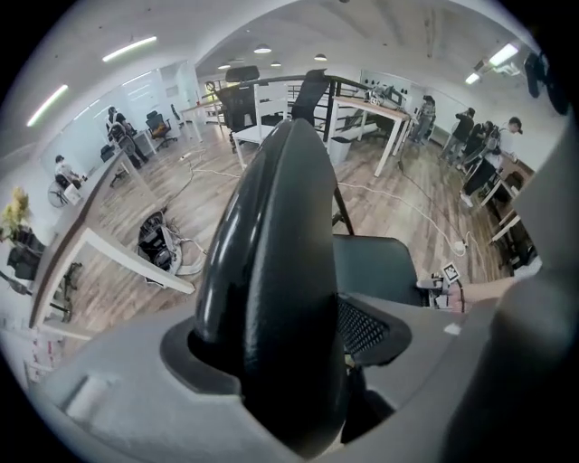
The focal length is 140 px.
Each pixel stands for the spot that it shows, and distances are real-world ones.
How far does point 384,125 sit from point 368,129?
0.52 metres

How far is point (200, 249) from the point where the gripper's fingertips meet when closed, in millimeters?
1083

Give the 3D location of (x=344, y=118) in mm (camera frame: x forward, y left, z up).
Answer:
(1783, -921, 1786)

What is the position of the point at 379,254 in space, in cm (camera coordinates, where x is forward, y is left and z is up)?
(44.7, -34.0, -9.8)

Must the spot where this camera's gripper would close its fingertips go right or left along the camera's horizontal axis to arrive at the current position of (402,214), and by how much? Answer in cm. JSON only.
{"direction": "right", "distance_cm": 108.0}

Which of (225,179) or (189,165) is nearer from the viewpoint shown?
(225,179)

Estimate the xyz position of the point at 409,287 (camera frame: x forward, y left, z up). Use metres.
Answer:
(0.369, -0.433, -0.211)

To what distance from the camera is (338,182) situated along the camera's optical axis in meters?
1.35

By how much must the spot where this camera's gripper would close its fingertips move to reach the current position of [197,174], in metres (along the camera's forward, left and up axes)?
(1.454, 1.208, 0.764)

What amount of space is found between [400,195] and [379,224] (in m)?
0.61

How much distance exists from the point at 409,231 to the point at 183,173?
2817 millimetres

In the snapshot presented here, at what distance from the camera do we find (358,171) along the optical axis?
4.885 feet

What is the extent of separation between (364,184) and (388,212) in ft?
1.37

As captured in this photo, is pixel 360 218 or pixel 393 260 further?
pixel 360 218

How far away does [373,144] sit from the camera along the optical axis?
2.11 metres

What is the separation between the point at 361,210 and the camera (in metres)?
1.11

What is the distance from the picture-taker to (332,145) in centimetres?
153.1

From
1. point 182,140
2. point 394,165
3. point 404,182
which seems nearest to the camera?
point 404,182

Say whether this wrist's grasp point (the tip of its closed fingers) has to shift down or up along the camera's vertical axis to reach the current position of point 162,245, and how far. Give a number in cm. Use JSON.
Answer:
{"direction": "down", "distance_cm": 9.2}

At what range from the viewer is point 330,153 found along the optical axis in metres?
1.63

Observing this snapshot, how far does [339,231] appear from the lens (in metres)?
0.99

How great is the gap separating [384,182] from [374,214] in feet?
2.08

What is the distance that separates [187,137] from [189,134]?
0.910 feet

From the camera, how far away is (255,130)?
1.22m

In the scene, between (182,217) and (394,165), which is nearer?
(182,217)

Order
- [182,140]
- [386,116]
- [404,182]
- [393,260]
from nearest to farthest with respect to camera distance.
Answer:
[393,260] → [386,116] → [404,182] → [182,140]

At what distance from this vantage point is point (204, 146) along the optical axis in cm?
218.1
